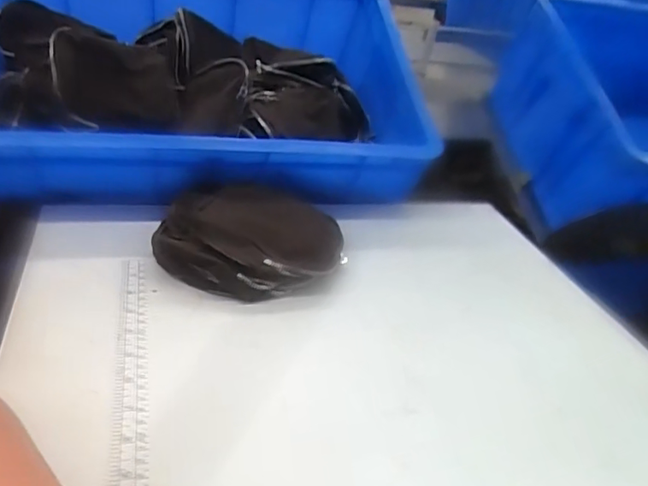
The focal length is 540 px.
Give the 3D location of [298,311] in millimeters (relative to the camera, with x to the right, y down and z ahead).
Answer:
(-22, 59, 467)

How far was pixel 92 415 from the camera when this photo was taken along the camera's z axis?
34.5cm

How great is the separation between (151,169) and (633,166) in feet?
2.034

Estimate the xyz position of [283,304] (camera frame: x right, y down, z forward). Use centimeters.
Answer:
(-3.5, 5.3, 46.6)

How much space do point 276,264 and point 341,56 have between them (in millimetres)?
475

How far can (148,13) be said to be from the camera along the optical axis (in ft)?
2.579

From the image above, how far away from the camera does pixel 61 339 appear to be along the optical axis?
0.400 meters

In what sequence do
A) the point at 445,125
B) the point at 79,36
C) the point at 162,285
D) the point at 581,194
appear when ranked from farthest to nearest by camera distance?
1. the point at 445,125
2. the point at 581,194
3. the point at 79,36
4. the point at 162,285

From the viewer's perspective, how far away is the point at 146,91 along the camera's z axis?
62.5 cm

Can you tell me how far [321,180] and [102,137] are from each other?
0.241 metres

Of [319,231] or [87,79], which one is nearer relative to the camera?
[319,231]

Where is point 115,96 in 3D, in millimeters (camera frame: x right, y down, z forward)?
(-240, -169, 623)

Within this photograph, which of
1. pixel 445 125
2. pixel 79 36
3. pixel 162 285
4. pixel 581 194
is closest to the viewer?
pixel 162 285

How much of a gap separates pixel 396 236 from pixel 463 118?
19.25 inches

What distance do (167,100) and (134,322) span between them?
0.312m

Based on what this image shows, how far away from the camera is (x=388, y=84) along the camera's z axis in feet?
2.390

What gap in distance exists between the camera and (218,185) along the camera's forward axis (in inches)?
22.16

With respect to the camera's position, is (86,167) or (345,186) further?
(345,186)

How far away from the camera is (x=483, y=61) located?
1153mm

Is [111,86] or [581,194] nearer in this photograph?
[111,86]

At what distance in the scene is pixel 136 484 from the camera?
0.308 meters

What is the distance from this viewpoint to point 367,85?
777 mm
